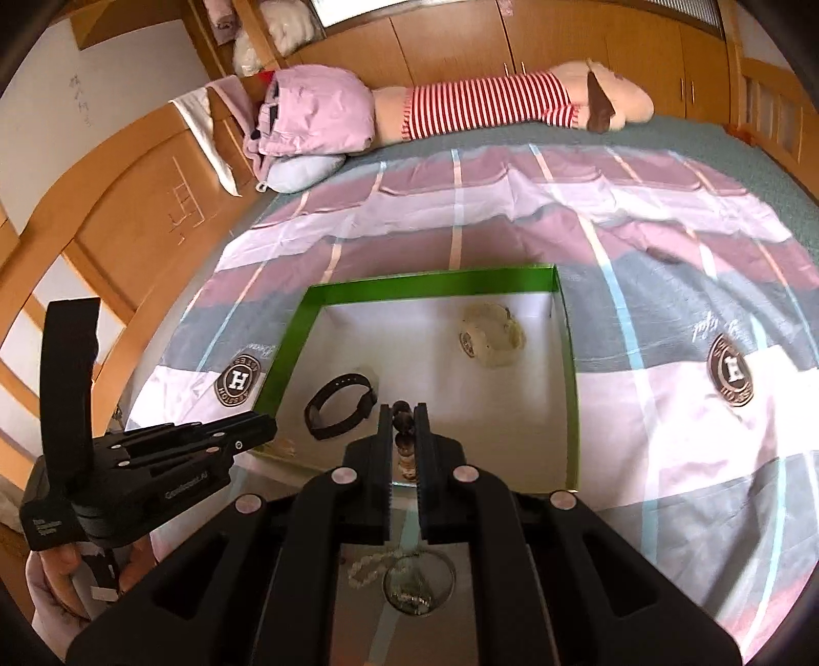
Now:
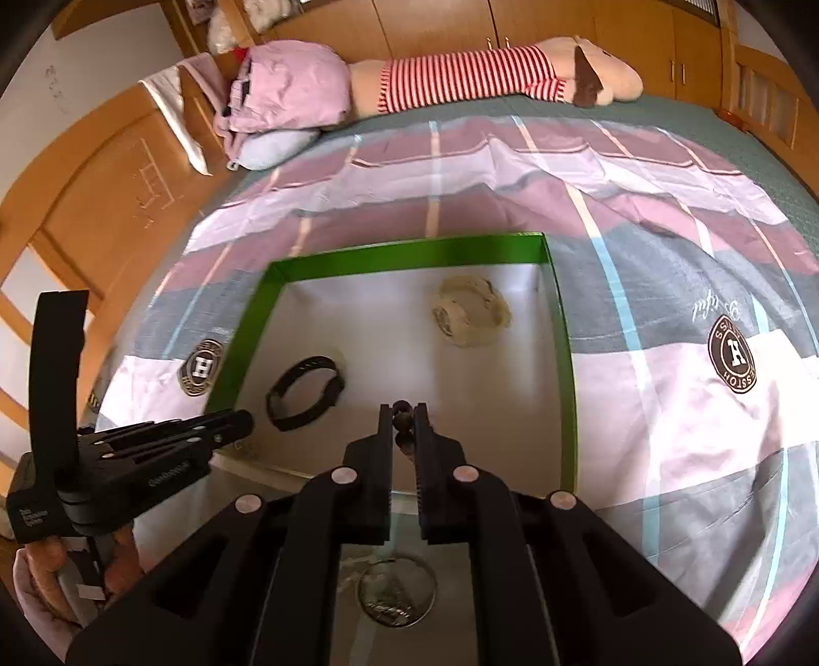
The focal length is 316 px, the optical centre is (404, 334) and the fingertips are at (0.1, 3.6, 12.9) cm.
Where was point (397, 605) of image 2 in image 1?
[419, 595]
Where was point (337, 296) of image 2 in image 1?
[370, 320]
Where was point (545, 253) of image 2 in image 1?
[556, 283]
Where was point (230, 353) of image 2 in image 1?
[271, 369]
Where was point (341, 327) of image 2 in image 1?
[373, 347]
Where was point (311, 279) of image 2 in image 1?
[345, 303]
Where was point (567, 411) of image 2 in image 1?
[572, 424]
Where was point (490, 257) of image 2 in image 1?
[508, 287]
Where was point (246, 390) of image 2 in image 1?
[286, 403]
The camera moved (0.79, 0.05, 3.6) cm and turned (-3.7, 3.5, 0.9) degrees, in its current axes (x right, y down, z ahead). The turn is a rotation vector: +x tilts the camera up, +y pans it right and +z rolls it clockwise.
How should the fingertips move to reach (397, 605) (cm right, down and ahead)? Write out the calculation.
Match in image 1: (419, 595)
Lens distortion: too large to triangulate
Depth: about 16.6 cm
Right of the camera: about -0.5 cm
Down from the camera: about 19.6 cm
From the fingertips = (right, down, depth) - fingertips = (-0.5, 19.6, 16.6) - (0.1, 3.6, 12.9) = (-0.6, 16.0, 3.7) cm
Would closing now pinch that exact spot? no
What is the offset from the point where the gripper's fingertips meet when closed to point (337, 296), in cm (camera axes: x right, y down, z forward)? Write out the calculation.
Match in image 1: (370, 320)
Lens distortion: too large to triangulate
Depth: about 34.5 cm
Right of the camera: about -7.5 cm
Down from the camera: about -4.2 cm
From the fingertips = (right, down, depth) - fingertips = (-7.5, -4.2, 34.5) - (0.1, 3.6, 12.9) = (-7.6, -7.8, 21.6) cm
Would closing now pinch that exact spot? no
